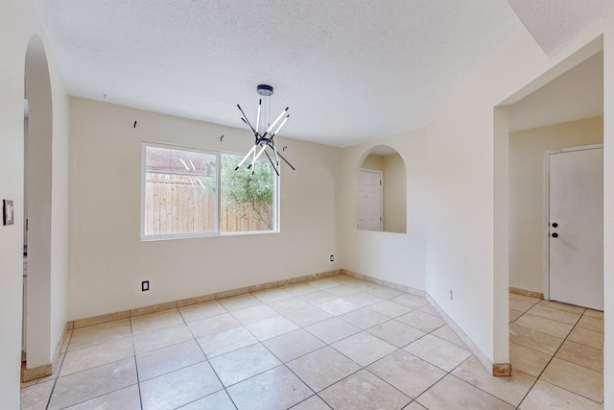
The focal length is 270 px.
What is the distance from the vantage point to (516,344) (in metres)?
2.58

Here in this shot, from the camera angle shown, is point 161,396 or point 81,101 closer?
point 161,396

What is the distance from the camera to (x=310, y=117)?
137 inches

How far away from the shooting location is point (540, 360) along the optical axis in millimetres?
2299

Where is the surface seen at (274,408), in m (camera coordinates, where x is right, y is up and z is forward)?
(-0.21, -1.32, 1.76)

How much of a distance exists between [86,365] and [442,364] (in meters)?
2.93

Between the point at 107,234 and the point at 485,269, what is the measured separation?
12.4 ft

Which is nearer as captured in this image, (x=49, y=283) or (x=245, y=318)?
(x=49, y=283)

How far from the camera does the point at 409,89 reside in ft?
8.73

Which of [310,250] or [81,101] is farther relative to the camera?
[310,250]

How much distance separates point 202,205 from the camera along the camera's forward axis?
3.73 m

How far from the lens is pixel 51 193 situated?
2.15 metres

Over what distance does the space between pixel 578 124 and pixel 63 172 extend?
592 centimetres

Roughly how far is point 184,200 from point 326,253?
2.60m

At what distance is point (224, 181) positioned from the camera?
154 inches

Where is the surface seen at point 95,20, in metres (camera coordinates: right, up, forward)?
(-1.33, 1.16, 1.70)

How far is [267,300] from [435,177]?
2.78 m

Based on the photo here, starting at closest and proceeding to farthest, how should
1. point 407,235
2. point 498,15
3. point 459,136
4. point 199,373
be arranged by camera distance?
point 498,15 < point 199,373 < point 459,136 < point 407,235

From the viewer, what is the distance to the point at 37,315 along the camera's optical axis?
6.77ft

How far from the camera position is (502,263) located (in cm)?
213

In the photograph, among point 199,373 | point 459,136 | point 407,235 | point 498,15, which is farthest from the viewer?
point 407,235

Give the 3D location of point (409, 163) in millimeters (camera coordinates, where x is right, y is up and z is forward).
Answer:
(1537, 621, 4082)

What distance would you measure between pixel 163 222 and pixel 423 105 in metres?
3.43
